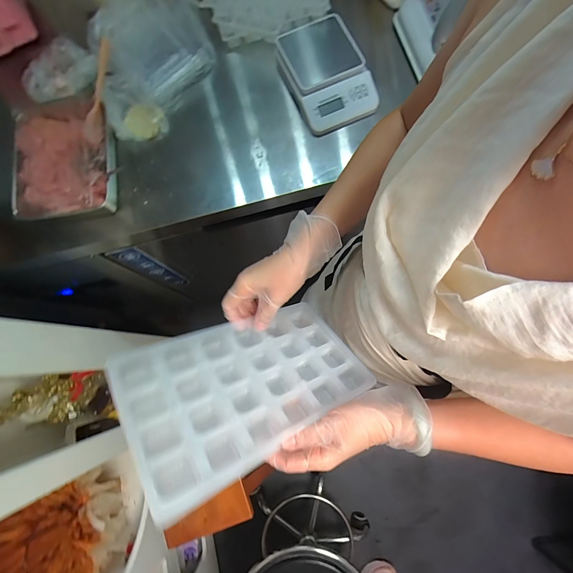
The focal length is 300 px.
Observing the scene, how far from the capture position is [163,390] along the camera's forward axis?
0.952ft

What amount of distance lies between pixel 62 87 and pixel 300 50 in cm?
57.3

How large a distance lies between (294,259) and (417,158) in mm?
162

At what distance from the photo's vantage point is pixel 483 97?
0.567 feet

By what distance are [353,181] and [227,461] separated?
1.073 ft

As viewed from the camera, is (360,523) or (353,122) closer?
(353,122)

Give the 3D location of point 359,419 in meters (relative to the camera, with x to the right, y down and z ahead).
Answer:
(0.072, 0.131, 0.282)

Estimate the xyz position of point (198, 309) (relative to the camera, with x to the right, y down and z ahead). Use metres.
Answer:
(-0.454, 0.131, 1.570)

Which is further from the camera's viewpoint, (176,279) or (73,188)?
(176,279)

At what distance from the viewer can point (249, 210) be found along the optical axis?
2.228ft

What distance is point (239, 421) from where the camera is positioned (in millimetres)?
279

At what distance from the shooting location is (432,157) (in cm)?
20.5

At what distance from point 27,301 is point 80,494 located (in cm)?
53.9

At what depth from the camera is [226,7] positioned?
0.704m

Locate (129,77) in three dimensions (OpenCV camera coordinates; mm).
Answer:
(-351, -466, 715)

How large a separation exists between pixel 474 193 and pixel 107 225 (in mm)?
713

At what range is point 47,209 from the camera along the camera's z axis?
64.5cm

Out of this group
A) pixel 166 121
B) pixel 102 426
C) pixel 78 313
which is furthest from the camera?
pixel 78 313

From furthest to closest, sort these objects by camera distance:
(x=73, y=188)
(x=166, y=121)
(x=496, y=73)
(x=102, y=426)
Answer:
(x=102, y=426), (x=166, y=121), (x=73, y=188), (x=496, y=73)

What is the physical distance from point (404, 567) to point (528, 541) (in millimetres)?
543

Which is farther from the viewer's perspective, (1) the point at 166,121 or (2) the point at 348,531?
(2) the point at 348,531

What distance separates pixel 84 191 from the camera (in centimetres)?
64.8

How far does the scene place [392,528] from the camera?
1167mm
